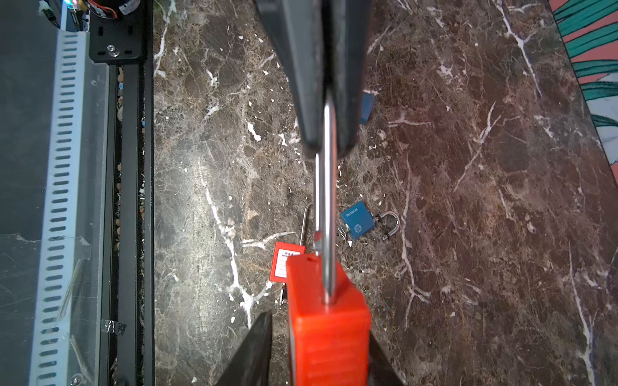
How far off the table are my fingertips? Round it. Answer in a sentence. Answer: The tips are 20 centimetres up.
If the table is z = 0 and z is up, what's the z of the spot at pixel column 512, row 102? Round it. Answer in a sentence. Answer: It's 0 centimetres up.
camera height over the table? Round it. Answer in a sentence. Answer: The camera is at 30 centimetres.
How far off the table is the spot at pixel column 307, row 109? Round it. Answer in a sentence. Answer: It's 25 centimetres up.
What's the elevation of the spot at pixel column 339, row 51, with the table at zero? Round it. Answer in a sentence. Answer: It's 26 centimetres up.
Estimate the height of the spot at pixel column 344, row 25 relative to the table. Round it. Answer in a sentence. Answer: Its height is 26 centimetres.
